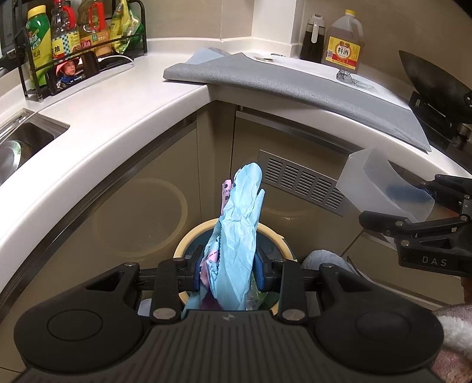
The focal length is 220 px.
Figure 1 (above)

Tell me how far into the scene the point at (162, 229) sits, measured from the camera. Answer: About 41.1 centimeters.
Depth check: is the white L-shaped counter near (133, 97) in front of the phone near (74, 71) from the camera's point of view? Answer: Yes.
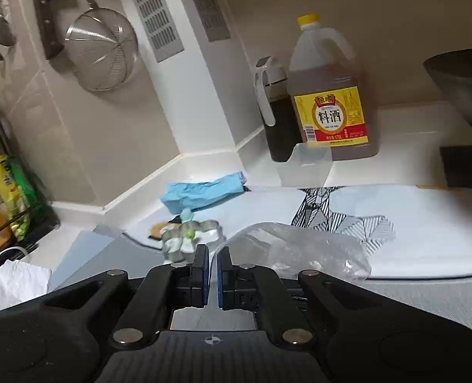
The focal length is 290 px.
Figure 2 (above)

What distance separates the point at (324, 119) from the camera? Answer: It's about 45.6 centimeters away.
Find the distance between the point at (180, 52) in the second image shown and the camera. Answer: Looks like 49.0 centimeters.
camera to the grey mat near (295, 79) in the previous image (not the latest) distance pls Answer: Estimated at 34.3 centimeters.
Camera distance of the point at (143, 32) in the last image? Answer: About 49.6 centimeters.
